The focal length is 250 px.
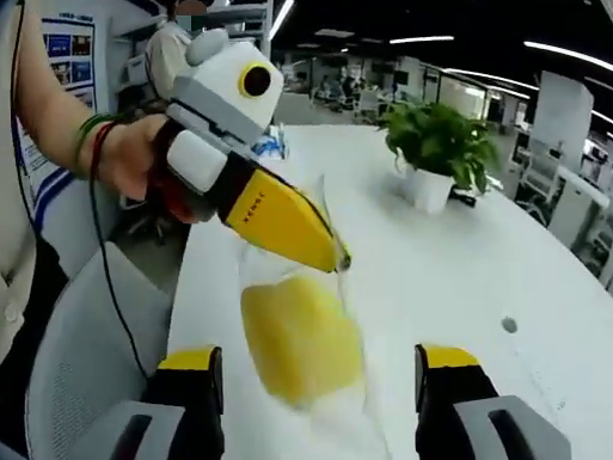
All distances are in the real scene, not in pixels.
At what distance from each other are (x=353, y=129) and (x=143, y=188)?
1.674 m

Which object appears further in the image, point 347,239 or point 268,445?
point 347,239

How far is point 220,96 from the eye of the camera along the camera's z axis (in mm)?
141

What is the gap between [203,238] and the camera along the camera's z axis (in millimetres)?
568

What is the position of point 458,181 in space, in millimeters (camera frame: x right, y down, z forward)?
(391, -131, 561)

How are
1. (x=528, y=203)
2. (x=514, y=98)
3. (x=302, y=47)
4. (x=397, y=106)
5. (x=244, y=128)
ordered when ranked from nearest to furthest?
(x=244, y=128) < (x=397, y=106) < (x=528, y=203) < (x=514, y=98) < (x=302, y=47)

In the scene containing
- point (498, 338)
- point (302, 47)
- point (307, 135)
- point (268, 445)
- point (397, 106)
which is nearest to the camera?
point (268, 445)

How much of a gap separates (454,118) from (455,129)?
0.029m

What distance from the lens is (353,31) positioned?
4.365 metres

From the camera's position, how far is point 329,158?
107.1cm

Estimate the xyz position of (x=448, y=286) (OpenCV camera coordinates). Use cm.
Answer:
(28.8, 11.3, 44.5)

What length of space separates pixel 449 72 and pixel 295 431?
657.0cm

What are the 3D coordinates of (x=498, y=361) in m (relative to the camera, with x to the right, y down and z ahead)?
(0.322, 0.221, 0.289)

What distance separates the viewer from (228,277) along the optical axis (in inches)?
18.37

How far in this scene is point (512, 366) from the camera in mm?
274

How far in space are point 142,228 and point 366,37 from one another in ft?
19.377

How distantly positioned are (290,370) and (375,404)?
0.796ft

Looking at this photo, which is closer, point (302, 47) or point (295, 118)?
point (295, 118)

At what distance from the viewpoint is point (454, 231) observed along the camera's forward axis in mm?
615

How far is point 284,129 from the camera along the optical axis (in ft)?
5.126

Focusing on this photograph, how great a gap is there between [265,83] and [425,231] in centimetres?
57.5

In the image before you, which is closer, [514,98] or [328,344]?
[328,344]

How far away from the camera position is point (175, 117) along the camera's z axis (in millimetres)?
124
